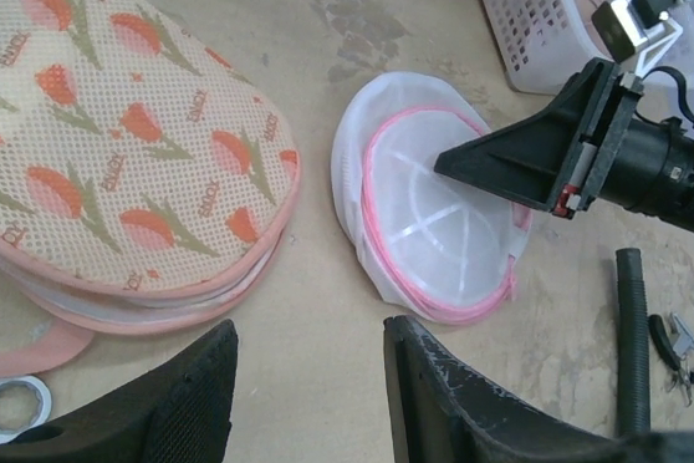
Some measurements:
side offset from the gripper to the basket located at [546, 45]:
188 millimetres to the right
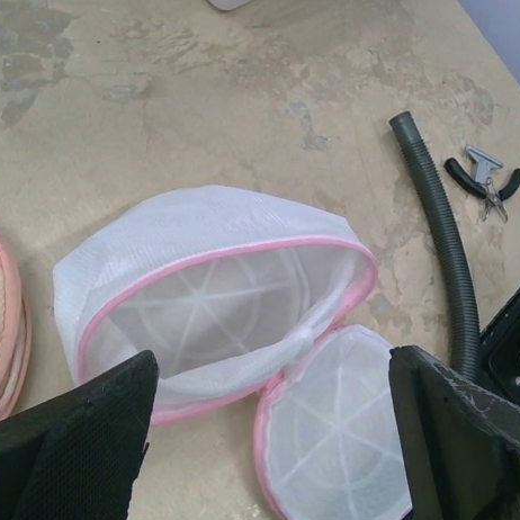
side offset from the gripper to the bag located at [221, 280]:
58 millimetres to the left
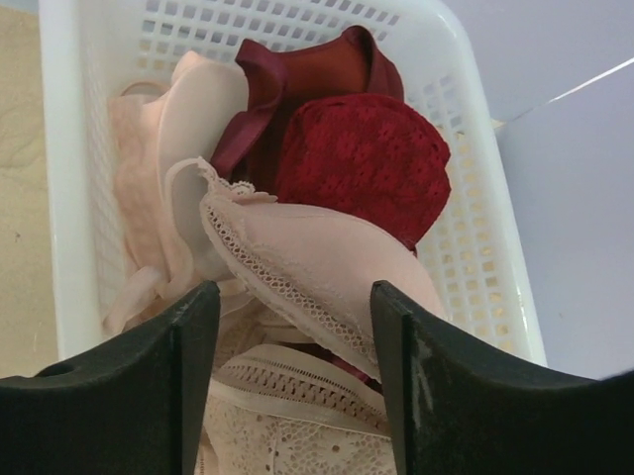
side offset from the gripper to the red garment located at [366, 150]:
41 millimetres to the right
